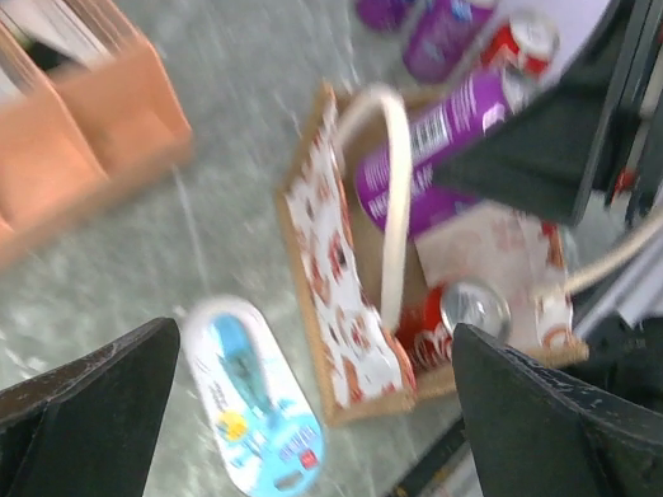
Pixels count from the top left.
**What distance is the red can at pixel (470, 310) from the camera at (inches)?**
13.7 in.

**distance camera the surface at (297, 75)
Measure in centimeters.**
52.9 cm.

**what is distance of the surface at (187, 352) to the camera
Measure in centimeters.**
39.4 cm.

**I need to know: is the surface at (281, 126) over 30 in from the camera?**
No.

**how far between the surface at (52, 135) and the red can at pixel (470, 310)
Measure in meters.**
0.352 m.

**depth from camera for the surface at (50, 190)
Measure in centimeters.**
38.9 cm.

